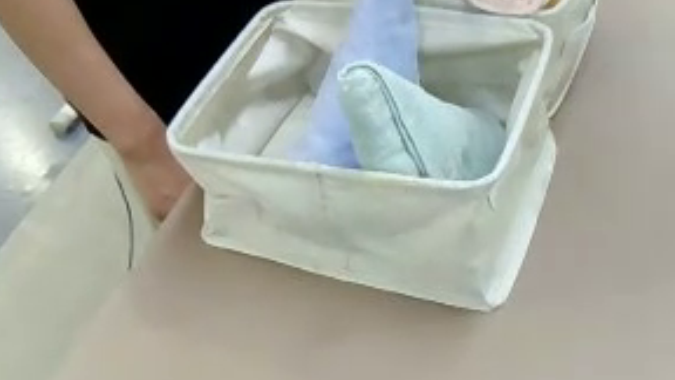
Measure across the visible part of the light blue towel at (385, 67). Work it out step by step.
Real size ≈ 7.5 cm
Opposite edges: (341, 48), (419, 81)
Size in pixels = √((419 − 341)² + (81 − 48)²) = 85 px
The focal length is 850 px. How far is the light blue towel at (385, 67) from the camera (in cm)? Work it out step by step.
Depth = focal length × real size ÷ size in pixels = 850 × 7.5 ÷ 85 = 75.0 cm
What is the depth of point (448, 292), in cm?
67.6
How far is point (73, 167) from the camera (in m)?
2.181
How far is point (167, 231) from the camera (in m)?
0.767
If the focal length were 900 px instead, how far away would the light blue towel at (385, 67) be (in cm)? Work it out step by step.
Depth = focal length × real size ÷ size in pixels = 900 × 7.5 ÷ 85 = 79.4 cm
